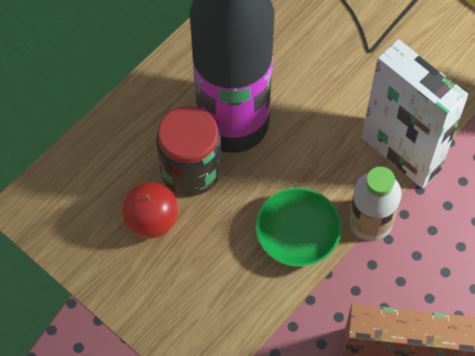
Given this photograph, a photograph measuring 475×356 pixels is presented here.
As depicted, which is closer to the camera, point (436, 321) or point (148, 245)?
point (436, 321)

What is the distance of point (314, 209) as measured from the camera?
53.87 inches

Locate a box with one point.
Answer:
[412,113]

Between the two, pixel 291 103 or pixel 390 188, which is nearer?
pixel 390 188

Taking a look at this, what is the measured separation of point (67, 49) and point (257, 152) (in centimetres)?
100.6

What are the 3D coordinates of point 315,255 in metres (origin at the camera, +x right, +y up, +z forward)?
(0.089, -0.088, 1.342)

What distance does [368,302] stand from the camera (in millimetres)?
1329

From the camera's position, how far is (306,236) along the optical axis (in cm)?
135.8

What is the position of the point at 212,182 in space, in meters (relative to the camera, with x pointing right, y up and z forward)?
(-0.029, -0.006, 1.372)

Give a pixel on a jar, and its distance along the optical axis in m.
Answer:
(189, 150), 1.298 m

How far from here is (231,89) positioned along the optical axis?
127.0cm

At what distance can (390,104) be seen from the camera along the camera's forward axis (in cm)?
130.1

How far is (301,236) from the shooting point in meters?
1.358

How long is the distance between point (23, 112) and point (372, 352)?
118.7cm

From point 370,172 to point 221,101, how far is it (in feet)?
0.595

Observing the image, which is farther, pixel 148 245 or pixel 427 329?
pixel 148 245

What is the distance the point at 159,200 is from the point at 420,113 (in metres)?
0.304

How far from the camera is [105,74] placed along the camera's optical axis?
229.7cm

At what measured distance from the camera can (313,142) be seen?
141.5 cm
